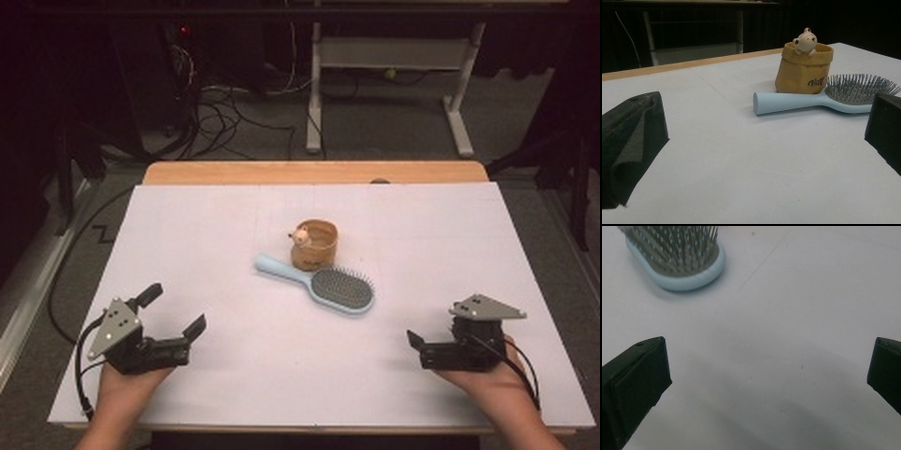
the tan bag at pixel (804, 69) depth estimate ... 28.9 cm
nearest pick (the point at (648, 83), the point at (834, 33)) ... the point at (648, 83)
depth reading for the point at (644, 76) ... 38.2 cm
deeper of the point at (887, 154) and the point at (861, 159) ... the point at (861, 159)
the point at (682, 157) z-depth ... 20.7 cm
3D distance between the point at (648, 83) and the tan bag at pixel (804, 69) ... 26.2 cm
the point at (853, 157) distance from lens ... 21.6 cm
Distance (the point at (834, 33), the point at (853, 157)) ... 123.7 cm
